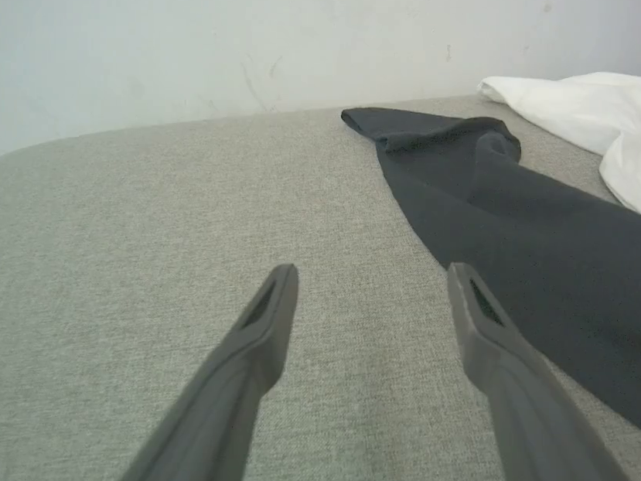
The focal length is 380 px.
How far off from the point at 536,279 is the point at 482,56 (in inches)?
16.55

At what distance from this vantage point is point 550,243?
17.6 cm

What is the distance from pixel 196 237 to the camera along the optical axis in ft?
0.802

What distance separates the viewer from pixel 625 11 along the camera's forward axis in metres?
0.422

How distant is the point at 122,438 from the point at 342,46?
0.462 meters

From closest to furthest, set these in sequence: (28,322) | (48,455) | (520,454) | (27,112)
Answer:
(520,454) → (48,455) → (28,322) → (27,112)

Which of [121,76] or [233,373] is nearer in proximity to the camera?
[233,373]

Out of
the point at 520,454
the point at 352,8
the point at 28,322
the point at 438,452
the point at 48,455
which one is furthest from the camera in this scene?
the point at 352,8

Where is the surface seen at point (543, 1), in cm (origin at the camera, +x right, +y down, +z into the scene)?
(27.8, -30.2, 42.3)

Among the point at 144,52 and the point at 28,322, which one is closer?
the point at 28,322

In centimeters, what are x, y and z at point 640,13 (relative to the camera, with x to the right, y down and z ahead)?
(42.4, -30.5, 42.2)

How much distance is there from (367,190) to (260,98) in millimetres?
343

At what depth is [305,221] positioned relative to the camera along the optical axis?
237 mm

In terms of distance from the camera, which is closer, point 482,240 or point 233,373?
point 233,373

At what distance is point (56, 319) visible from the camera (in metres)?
0.218

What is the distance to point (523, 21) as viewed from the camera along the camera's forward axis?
0.440 m

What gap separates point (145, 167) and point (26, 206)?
87 millimetres

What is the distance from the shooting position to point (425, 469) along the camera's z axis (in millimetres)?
138

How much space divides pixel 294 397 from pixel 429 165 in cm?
16.9

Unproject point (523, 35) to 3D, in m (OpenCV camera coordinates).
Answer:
(0.265, -0.272, 0.453)

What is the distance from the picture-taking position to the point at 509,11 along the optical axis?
43.4 centimetres

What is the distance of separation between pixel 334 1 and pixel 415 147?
27.6 centimetres

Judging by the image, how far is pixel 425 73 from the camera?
49.6 centimetres
